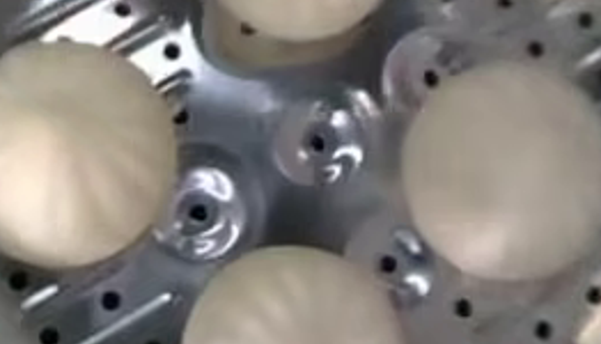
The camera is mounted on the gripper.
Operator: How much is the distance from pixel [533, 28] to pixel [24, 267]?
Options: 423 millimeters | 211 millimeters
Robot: 211 millimeters
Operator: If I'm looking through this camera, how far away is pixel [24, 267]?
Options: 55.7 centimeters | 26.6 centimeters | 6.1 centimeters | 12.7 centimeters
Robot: 26.6 centimeters
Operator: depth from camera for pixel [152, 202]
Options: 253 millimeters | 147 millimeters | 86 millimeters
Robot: 253 millimeters
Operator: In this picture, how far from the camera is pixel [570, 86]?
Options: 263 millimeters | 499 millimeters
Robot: 263 millimeters
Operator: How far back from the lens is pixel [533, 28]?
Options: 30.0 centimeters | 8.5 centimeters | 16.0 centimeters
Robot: 30.0 centimeters
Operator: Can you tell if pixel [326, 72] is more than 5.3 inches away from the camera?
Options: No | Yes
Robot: Yes
